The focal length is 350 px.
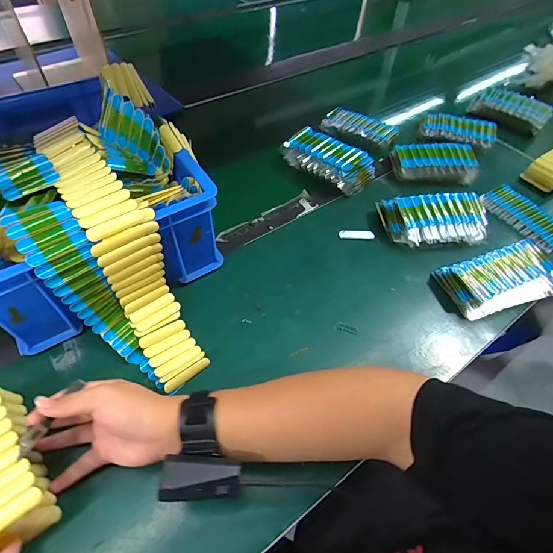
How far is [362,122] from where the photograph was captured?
800 millimetres

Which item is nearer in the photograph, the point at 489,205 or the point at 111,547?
the point at 111,547

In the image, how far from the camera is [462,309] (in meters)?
0.533

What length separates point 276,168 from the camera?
773 mm

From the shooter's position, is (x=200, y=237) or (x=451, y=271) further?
(x=451, y=271)

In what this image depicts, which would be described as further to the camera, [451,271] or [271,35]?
[271,35]

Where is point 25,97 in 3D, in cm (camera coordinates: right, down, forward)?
(-41.6, -29.6, 58.3)

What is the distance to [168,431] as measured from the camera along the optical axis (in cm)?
34.5

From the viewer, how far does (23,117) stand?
588 millimetres

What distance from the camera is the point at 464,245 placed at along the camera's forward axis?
616mm

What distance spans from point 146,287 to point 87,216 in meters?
0.122

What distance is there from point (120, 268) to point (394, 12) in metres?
1.929

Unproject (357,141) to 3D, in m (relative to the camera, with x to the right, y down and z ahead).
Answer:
(0.182, -0.303, 0.794)

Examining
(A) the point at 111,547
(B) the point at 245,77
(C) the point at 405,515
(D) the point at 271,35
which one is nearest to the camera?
(A) the point at 111,547

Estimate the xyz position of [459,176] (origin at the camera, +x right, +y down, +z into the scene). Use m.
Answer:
(0.365, -0.199, 0.705)

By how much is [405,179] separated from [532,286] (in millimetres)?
288

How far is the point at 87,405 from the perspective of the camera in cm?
33.6

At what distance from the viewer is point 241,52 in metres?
1.468

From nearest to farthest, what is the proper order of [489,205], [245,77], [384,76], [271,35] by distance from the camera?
[489,205], [271,35], [245,77], [384,76]

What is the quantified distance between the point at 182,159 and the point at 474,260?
471 mm

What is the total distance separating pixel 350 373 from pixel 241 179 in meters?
0.585

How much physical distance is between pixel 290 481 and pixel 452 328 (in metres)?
0.316

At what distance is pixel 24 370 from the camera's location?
44.2cm
